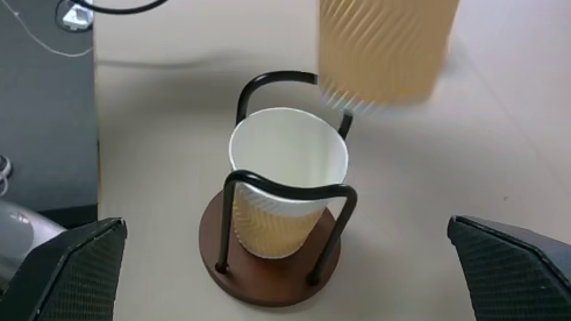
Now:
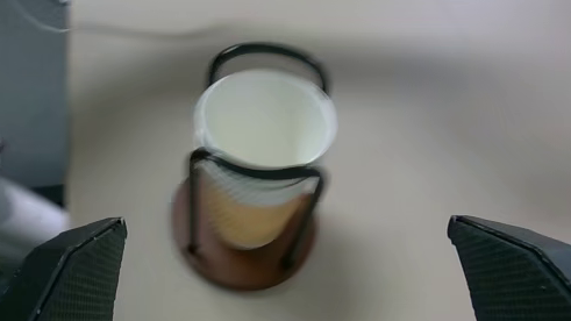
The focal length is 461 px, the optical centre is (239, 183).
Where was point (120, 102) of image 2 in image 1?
[146, 127]
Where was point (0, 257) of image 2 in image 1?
hidden
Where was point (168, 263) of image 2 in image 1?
[198, 281]
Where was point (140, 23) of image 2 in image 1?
[162, 51]
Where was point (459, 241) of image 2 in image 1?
on the gripper
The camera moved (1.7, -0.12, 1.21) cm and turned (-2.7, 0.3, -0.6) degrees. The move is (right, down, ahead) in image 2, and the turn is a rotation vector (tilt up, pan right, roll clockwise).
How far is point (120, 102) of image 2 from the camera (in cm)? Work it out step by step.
In image 1: (146, 127)
Lens distortion: small
With the camera's turn undone = (146, 127) rotated by (2.7, -0.3, 0.6) degrees = (144, 104)
Parallax in x = 144 - 120 = 24 px
Pixels from centre = 144 - 239 = -95 px
Depth = (focal length * move right - pixels from centre * move ahead) / parallax = (461 * 1.7 - (-95) * 1.21) / 24 = (783.7 - (-114.95)) / 24 = 898.65 / 24 = 37.4 cm
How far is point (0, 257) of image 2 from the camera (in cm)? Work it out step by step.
In image 1: hidden, so can't triangulate
Depth by eye ~ 43.6 cm
